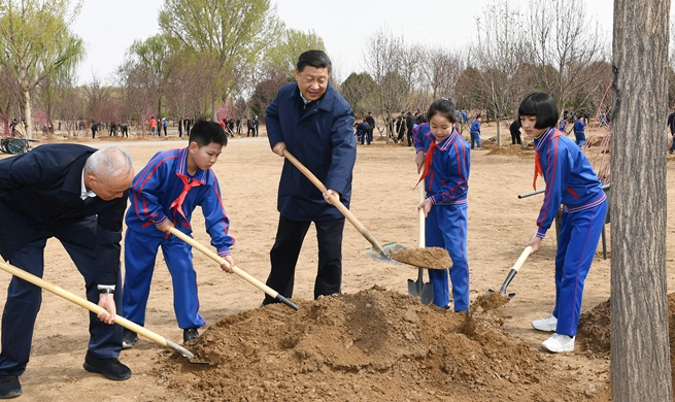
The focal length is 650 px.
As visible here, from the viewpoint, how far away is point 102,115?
43.2 meters

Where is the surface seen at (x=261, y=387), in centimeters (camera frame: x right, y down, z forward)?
(-42, 102, 359)

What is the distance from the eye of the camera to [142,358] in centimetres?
434

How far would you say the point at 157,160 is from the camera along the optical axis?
14.5ft

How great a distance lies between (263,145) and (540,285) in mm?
24796

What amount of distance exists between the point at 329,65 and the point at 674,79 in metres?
28.4

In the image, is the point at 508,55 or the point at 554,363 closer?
the point at 554,363

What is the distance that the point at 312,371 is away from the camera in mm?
3674

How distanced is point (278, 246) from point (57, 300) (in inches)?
87.8

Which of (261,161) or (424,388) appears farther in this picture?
(261,161)

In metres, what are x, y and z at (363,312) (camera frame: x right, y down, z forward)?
(0.16, 0.69, 4.07)

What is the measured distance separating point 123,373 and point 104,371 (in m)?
0.12

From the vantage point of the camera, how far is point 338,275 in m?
4.85

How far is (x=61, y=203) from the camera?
3.69m

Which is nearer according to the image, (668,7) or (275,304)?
(668,7)

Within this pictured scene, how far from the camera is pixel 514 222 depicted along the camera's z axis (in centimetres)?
929

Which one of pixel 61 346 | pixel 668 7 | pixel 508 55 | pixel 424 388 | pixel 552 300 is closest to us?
pixel 668 7

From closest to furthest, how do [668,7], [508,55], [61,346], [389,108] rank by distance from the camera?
[668,7], [61,346], [508,55], [389,108]

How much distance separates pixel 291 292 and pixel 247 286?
113 cm

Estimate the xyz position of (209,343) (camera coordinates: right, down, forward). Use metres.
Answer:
(-0.80, 0.90, 4.11)

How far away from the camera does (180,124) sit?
38.6 meters

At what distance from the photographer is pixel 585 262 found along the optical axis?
434 cm

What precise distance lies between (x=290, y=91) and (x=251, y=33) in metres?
45.6
